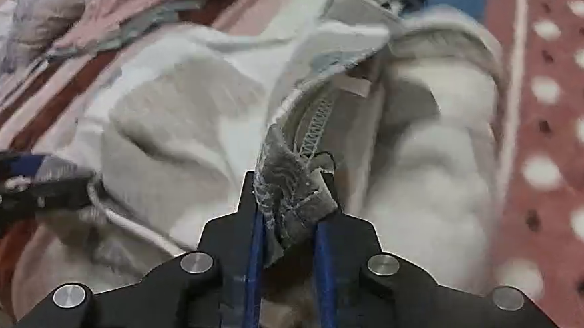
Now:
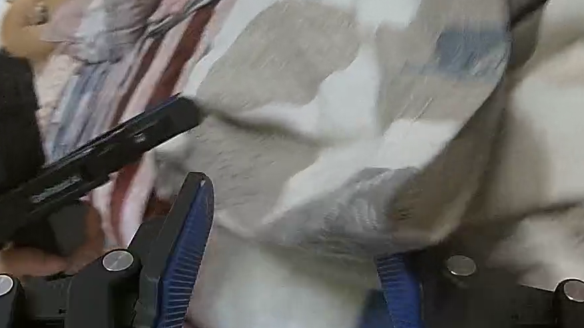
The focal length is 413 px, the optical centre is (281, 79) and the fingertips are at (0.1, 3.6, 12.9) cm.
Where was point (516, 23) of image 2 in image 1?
[382, 139]
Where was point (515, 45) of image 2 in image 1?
[377, 154]
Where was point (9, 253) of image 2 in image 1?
out of view
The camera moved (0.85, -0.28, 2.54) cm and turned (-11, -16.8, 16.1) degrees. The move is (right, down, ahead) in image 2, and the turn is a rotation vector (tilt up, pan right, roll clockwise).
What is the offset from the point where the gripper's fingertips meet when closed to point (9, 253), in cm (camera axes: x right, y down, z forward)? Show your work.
Same point in image 1: out of view, so can't triangulate
Depth by eye ≈ 19.7 cm
Right of the camera ≈ -16.9 cm
Down from the camera ≈ 10.8 cm
Offset = (right, down, depth) − fingertips = (-16.9, 10.8, 19.7) − (0.1, 3.6, 12.9) = (-17.0, 7.2, 6.8) cm
Between the fingers? no
